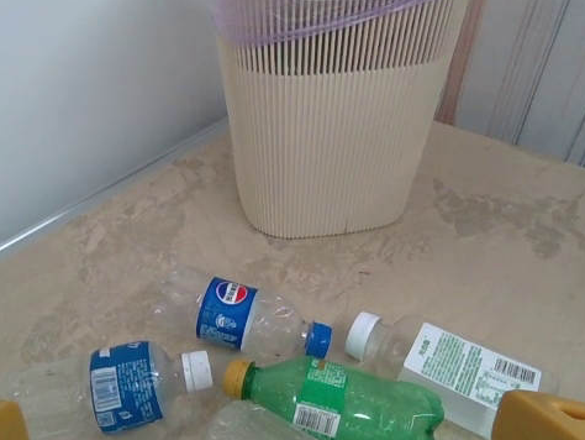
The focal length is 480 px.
- How much distance separates the camera from the blue-labelled bottle at column 115, row 387, in cm? Number only.
= 33.5
- I'd like to know the distance between the point at column 148, row 98 and the blue-labelled bottle at column 115, row 387. I need it in cm. Number only.
= 50.5
- the depth at the green bottle at column 356, row 408, in cm? Number only.
= 33.3
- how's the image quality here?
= a bit soft, but clear enough
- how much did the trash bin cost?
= can't tell from the photo
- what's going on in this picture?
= several plastic bottles are lying on a beige floor in front of a ribbed cream bin with a purple liner, with yellow gripper tips at the bottom corners.
- Could you estimate how far the point at column 398, row 177 is from the camera, in cm? Number only.
= 53.5
